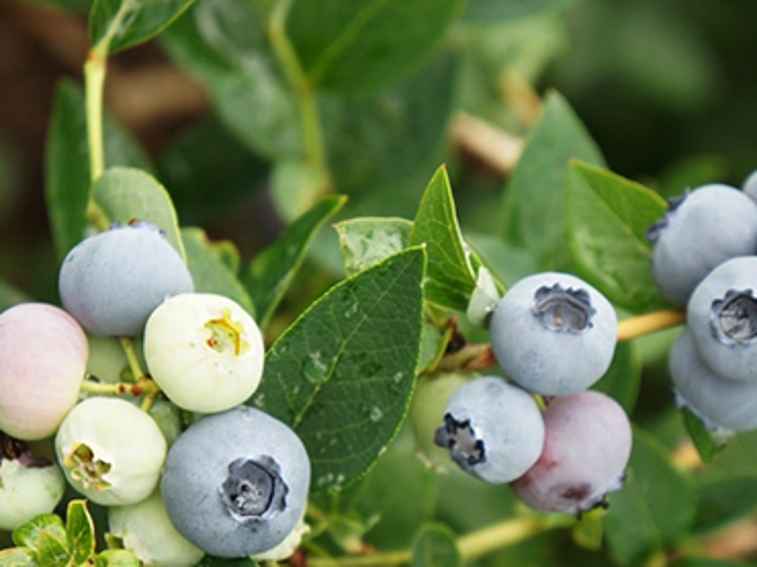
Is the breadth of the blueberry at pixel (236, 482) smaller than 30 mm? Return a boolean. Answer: true
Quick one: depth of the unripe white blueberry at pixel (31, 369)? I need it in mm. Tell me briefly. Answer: Estimated at 196 mm.
